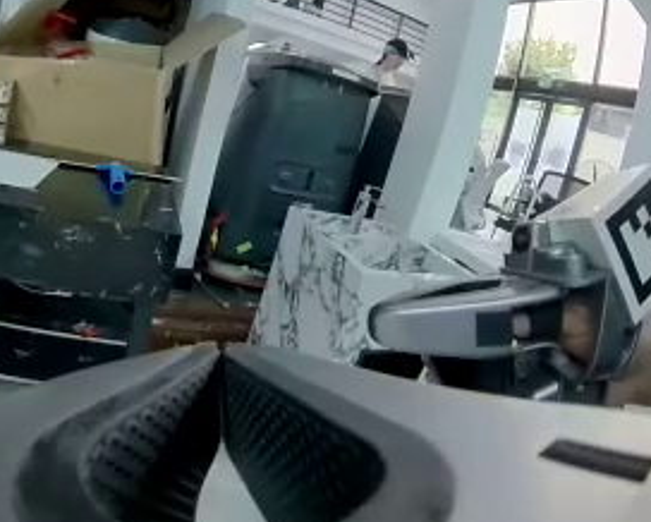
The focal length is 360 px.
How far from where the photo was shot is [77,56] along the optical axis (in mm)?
707

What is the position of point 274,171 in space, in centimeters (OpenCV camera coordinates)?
(-19.7, -35.7, 141.7)

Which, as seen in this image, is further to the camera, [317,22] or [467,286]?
[317,22]

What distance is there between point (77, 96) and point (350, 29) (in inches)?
221.04

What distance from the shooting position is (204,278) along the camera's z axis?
1508 mm

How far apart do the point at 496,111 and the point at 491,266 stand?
23.257 feet

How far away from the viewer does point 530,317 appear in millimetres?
206

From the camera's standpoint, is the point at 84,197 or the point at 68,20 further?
the point at 68,20

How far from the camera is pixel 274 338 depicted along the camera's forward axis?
3.915 feet

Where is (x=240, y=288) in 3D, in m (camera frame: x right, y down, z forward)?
(-0.356, 0.126, 1.549)

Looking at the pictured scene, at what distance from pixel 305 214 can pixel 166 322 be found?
24.67 inches

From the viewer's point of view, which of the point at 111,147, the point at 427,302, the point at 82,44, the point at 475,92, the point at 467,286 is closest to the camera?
the point at 427,302

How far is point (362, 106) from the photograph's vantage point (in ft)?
4.963

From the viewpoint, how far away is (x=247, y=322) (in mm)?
1406

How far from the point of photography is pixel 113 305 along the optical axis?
3.390 feet

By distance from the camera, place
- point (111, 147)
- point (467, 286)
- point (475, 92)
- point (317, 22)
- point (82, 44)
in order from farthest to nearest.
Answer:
point (317, 22) > point (475, 92) > point (82, 44) > point (111, 147) > point (467, 286)

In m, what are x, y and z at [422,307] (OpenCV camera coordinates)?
(0.055, 0.027, 0.217)

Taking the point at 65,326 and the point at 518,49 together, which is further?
the point at 518,49

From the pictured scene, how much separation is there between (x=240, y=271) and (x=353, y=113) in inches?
32.75

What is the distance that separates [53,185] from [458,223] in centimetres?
167.0

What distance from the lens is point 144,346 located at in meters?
0.672

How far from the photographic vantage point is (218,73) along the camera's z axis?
42.34 inches

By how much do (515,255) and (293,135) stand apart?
1.255 m
